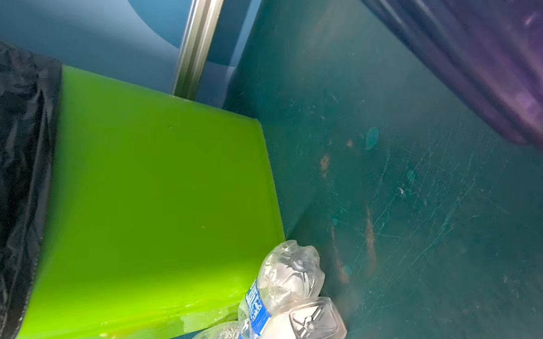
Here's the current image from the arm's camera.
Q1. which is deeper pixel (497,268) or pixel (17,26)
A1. pixel (17,26)

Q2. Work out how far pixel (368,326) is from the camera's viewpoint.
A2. approx. 24.6 cm

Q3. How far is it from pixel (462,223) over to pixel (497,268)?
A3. approx. 3.3 cm

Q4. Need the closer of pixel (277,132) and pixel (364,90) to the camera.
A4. pixel (364,90)

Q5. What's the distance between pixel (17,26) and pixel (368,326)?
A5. approx. 52.0 cm

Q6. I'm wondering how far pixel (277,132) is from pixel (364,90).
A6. approx. 15.6 cm

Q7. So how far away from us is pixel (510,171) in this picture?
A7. approx. 15.8 cm

